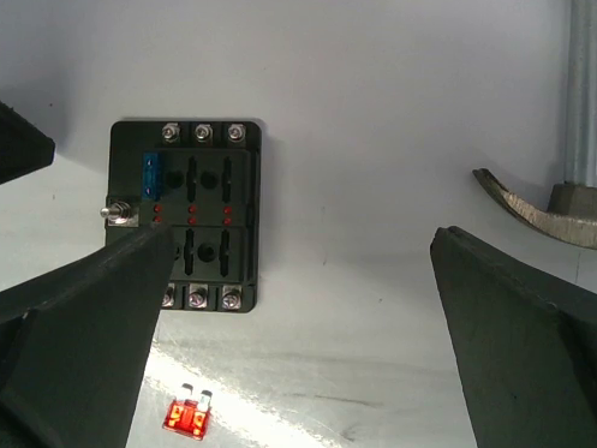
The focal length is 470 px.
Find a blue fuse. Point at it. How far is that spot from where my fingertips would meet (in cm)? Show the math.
Where the fingertips would meet: pixel (294, 235), depth ≈ 14.9 cm
Blue fuse: pixel (153, 160), depth ≈ 19.4 cm
Forward = object depth - fingertip depth = 19.4 - 14.9 = 4.5 cm
Right of the fingertips ≈ -6.0 cm
Down from the fingertips ≈ -2.5 cm
Distance = √(forward² + right² + down²) = √(4.5² + (-6.0)² + (-2.5)²) = 7.9 cm
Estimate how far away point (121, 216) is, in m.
0.21
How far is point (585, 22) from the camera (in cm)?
19.6
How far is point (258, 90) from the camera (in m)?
0.22
